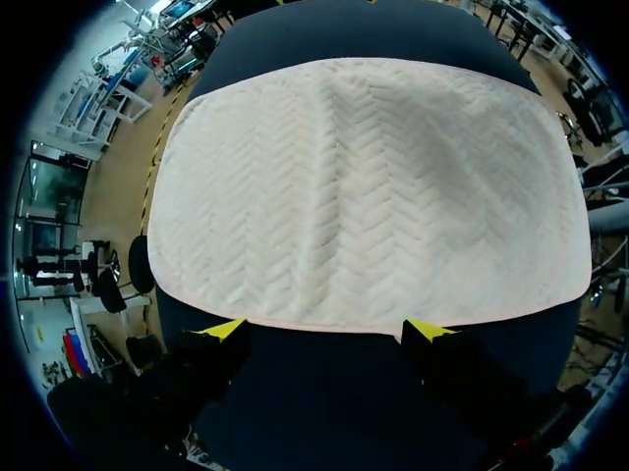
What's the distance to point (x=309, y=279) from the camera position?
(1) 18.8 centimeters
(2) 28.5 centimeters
1
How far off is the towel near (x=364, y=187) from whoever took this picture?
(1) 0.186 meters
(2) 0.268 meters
1
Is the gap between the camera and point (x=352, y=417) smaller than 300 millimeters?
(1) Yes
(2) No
1
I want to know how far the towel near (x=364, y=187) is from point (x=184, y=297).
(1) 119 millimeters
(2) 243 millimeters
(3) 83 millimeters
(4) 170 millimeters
2
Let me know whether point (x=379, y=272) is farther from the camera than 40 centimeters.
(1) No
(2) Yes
1
